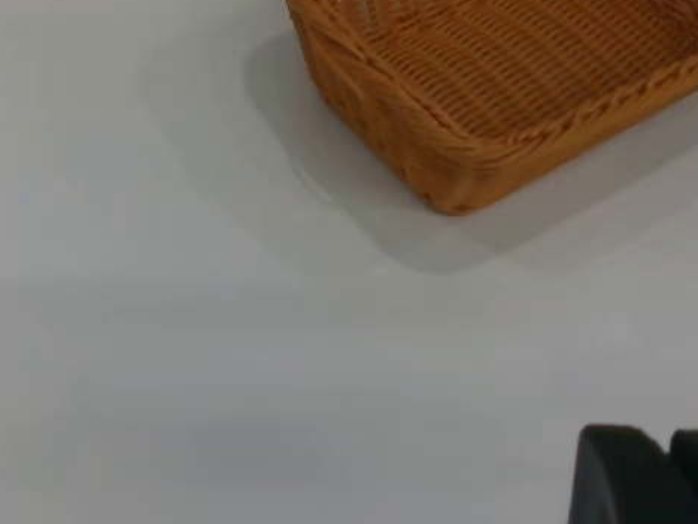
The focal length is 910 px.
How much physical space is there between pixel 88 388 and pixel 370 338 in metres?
0.140

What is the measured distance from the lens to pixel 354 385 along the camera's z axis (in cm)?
44.4

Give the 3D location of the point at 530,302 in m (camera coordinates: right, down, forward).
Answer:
(0.094, 0.021, 0.481)

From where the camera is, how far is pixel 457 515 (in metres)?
0.411

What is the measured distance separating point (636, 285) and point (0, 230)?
337 mm

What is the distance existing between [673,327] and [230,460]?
0.775ft

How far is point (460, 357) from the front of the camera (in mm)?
458

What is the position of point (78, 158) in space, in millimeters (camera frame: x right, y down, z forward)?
(-152, -58, 512)

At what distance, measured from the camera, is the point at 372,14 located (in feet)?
1.873

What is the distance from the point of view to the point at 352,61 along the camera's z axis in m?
0.448

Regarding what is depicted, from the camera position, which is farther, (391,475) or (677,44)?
(677,44)

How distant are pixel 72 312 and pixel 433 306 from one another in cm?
18.4

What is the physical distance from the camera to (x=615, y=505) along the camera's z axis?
10.3 centimetres

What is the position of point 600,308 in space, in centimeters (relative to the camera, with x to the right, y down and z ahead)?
(13.0, 2.4, 48.2)

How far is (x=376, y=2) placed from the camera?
0.569 m

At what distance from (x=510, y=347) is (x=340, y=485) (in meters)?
0.115

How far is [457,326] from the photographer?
0.468 m

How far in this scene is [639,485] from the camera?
4.24 inches

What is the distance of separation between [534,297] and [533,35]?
0.635 ft
